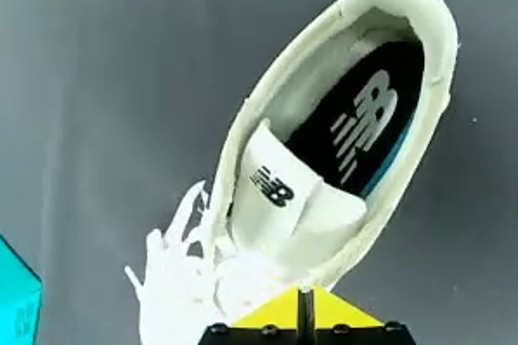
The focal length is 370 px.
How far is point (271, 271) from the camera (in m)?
0.14
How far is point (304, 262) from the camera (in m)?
0.14
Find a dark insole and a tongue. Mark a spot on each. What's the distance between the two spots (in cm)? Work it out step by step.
Dark insole: pixel (347, 141), depth ~ 19.2 cm
Tongue: pixel (288, 217), depth ~ 13.6 cm
Difference across the image ~ 4.1 cm
Depth difference = 19.2 - 13.6 = 5.6 cm
Straight-line distance = sqrt(difference across the image**2 + depth difference**2) = sqrt(4.1**2 + 5.6**2) = 6.9 cm
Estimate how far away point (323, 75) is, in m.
0.18
